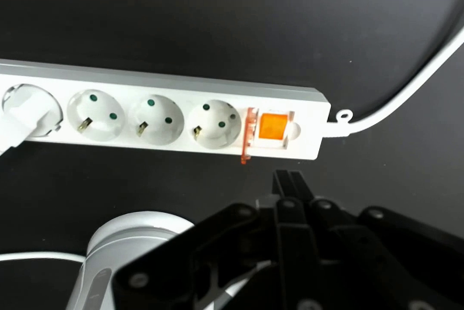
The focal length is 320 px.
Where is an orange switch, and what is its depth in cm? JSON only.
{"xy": [273, 122], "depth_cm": 23.5}
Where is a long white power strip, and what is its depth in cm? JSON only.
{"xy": [124, 109], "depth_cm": 22.6}
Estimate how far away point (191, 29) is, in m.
0.237
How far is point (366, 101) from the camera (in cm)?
27.4
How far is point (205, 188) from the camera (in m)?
0.306
